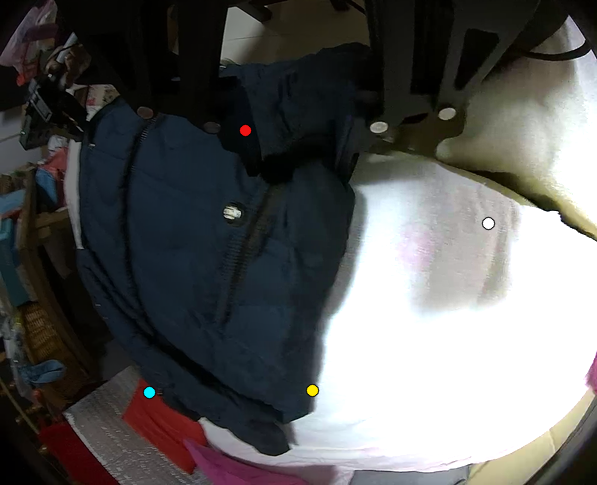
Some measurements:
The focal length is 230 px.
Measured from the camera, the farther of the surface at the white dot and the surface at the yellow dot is the surface at the yellow dot.
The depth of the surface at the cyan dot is 0.566 metres.
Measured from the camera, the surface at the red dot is 0.080 metres away.
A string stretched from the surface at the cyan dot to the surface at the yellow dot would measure 0.850 metres.
